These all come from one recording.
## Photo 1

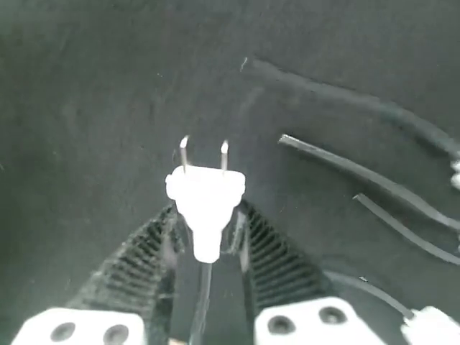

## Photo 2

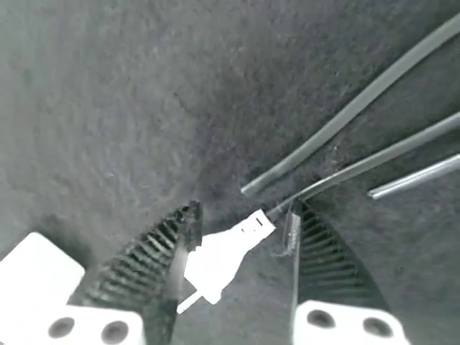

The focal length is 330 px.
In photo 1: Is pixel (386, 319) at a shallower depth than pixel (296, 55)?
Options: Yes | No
No
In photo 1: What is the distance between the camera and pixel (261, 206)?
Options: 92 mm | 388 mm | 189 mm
189 mm
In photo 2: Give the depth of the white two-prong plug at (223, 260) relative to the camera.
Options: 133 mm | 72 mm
133 mm
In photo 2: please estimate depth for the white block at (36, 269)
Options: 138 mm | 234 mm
138 mm
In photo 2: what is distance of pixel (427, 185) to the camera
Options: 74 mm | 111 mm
111 mm
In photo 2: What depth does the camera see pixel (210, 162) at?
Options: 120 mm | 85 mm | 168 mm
120 mm
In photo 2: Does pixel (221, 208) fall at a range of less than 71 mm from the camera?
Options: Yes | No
No
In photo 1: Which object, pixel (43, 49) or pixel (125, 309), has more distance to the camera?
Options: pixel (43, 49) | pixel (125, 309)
pixel (43, 49)
